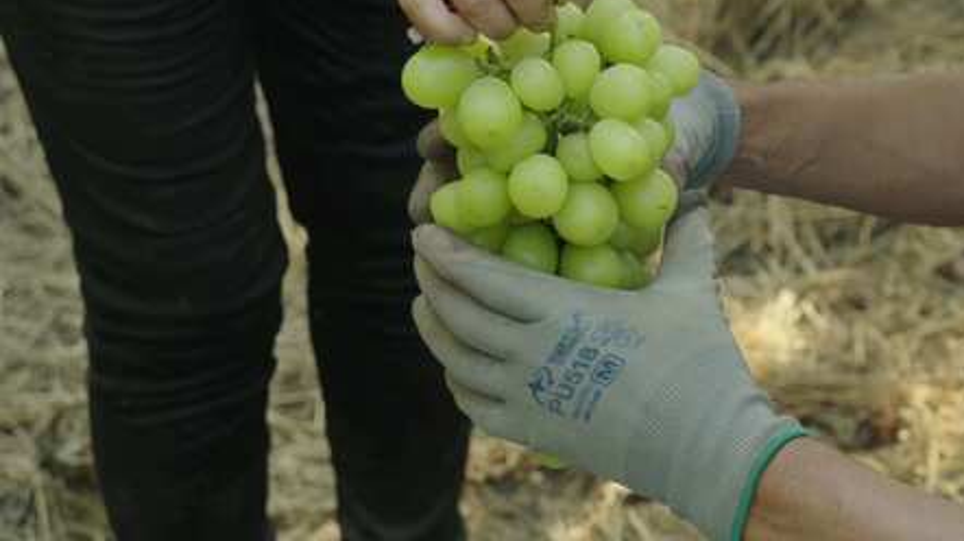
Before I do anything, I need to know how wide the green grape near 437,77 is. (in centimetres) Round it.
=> 3 cm
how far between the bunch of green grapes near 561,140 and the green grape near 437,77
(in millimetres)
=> 74 mm
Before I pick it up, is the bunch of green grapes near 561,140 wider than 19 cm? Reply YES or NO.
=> NO
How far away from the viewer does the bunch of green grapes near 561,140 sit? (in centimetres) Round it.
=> 148 cm
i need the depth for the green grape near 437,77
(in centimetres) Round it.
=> 146 cm
